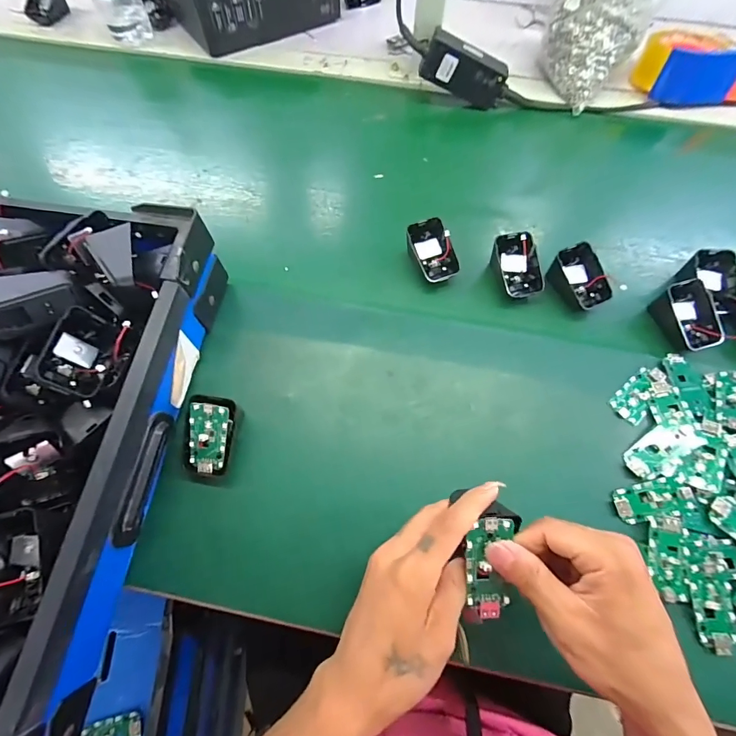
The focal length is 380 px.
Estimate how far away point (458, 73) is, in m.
0.509
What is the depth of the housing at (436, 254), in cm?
42.0
